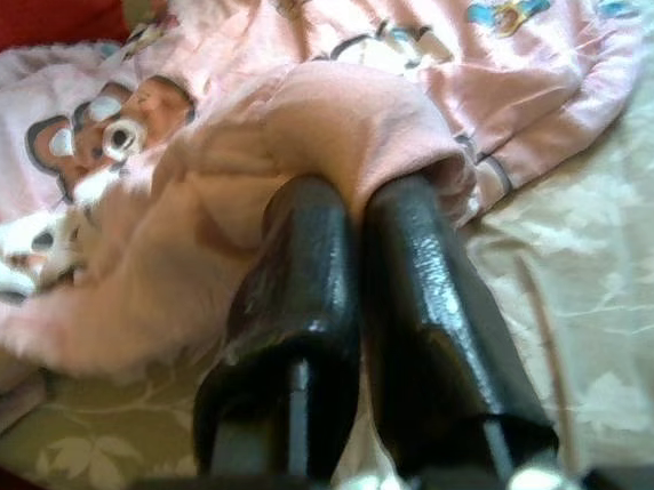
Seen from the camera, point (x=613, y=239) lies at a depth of 398 millimetres.
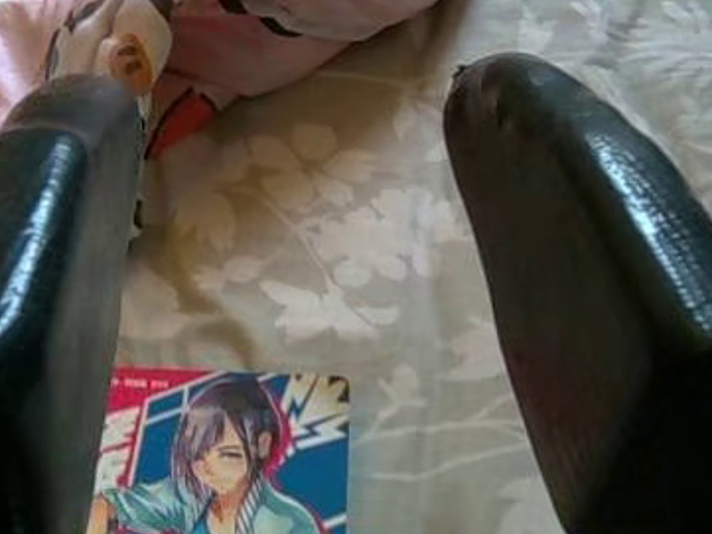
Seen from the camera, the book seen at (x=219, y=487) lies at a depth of 351 millimetres.
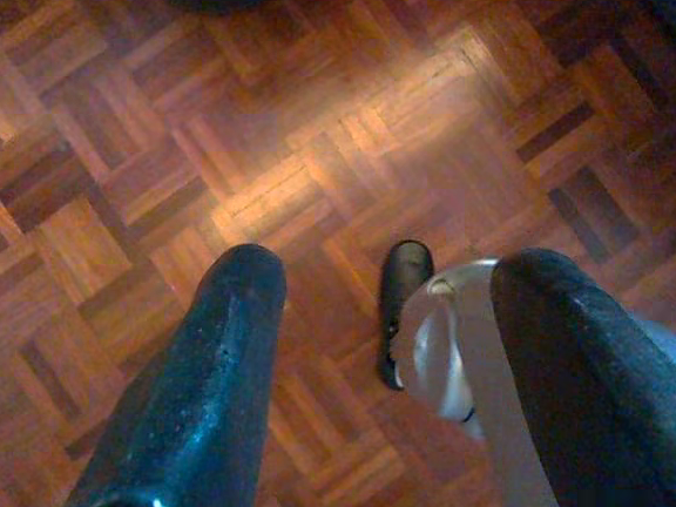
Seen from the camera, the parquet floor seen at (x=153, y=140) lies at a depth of 664 millimetres.
